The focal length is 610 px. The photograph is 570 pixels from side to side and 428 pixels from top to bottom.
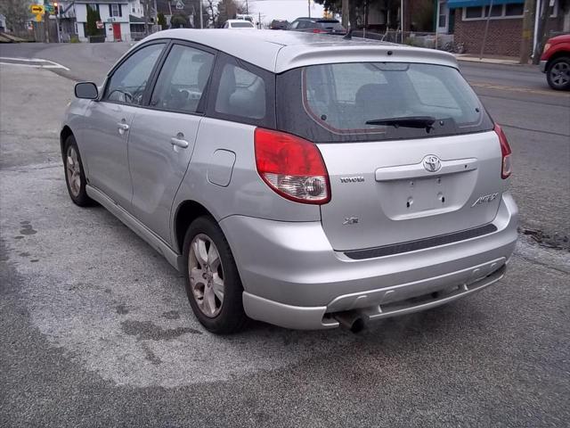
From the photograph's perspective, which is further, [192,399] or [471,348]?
[471,348]

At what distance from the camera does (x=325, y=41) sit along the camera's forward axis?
3617 millimetres

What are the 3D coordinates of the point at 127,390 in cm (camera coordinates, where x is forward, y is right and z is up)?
(303, -78, -88)

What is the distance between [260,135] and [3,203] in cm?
409

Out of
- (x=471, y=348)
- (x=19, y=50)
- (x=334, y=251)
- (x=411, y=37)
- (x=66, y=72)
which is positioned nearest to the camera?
(x=334, y=251)

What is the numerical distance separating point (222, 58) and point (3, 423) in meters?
2.26

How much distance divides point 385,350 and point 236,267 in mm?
1002

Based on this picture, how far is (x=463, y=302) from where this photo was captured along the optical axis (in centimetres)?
411

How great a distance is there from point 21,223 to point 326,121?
367 cm

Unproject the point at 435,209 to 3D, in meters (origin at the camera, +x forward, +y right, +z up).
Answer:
(3.21, 0.80, 0.03)

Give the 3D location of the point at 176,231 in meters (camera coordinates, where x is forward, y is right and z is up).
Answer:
(3.82, -0.68, -0.11)

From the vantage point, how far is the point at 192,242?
3.62m

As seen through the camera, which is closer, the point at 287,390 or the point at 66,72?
the point at 287,390

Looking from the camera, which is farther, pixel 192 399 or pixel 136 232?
pixel 136 232

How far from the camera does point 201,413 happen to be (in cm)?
287

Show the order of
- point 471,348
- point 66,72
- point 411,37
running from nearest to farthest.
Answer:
point 471,348 < point 66,72 < point 411,37

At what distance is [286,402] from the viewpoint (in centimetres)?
297

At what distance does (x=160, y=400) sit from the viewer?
2.95 meters

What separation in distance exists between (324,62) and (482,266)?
4.65 ft

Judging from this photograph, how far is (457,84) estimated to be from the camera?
12.1 ft

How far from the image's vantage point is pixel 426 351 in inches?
136

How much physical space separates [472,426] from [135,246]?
3152mm

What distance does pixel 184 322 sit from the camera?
3.76 meters
